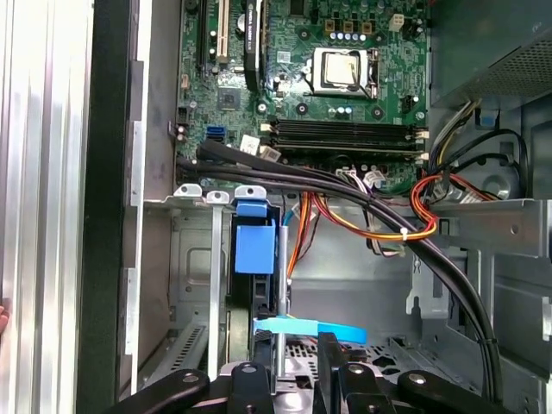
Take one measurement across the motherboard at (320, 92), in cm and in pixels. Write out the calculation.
Physical span ≈ 24.5 cm
Edges: (178, 92), (425, 92)
Span in pixels = 425 − 178 = 247 px
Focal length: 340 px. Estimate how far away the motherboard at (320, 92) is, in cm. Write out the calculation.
Depth = focal length × physical span / span in pixels = 340 × 24.5 / 247 = 33.7 cm
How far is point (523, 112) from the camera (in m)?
0.353
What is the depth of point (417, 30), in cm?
33.7
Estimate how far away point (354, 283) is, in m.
0.349
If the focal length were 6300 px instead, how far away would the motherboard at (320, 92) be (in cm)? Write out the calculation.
Depth = focal length × physical span / span in pixels = 6300 × 24.5 / 247 = 624.9 cm
